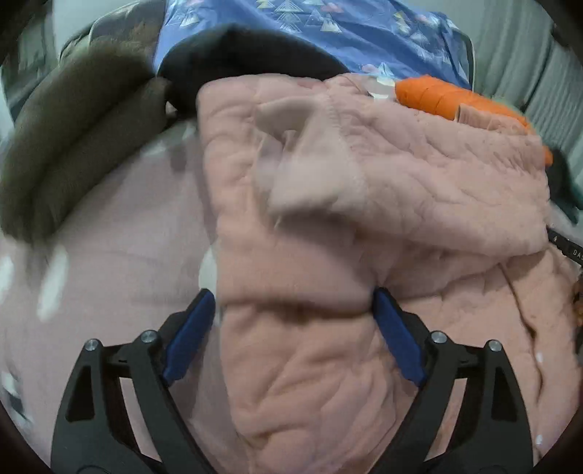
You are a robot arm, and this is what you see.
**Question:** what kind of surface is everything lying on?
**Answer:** soft, spotted pinkish fabric

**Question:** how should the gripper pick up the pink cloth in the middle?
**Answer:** pinch a raised fold, lift slowly

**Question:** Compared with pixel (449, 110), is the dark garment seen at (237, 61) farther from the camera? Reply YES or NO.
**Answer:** NO

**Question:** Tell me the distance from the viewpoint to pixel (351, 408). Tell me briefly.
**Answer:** Its depth is about 3 inches.

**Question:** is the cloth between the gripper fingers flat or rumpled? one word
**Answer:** rumpled

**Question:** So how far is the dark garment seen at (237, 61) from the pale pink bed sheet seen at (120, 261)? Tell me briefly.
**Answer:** Roughly 7 inches in a straight line.

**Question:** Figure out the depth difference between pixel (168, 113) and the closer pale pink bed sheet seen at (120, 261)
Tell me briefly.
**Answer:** Approximately 4 inches.

